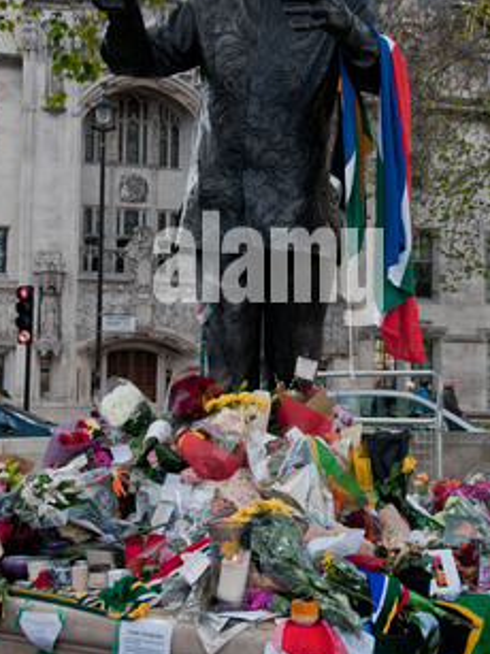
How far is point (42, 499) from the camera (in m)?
3.77
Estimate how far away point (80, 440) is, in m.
4.23
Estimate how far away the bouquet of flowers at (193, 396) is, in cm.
408.6
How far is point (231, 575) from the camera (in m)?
3.02
